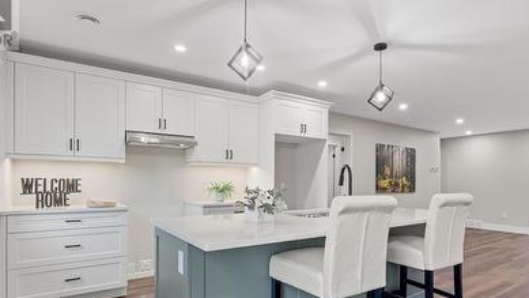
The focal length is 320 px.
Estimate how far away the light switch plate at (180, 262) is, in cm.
183.6
